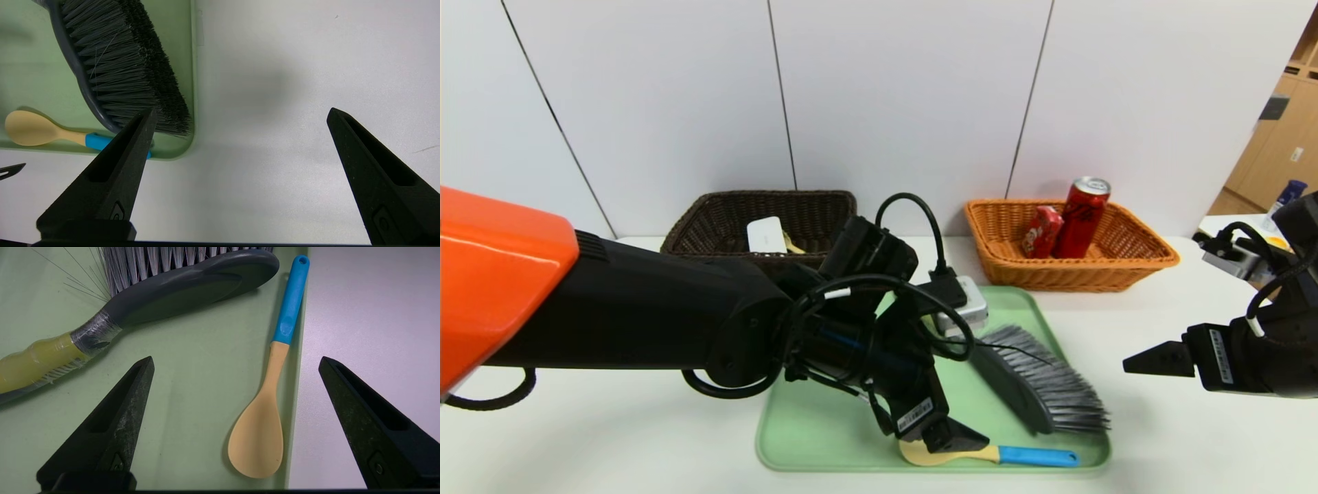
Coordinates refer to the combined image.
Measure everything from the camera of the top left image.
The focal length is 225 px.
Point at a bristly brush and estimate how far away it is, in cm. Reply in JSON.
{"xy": [127, 65], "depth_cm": 17.1}
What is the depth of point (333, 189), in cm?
21.2
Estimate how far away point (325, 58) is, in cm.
19.5
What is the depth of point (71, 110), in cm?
24.7
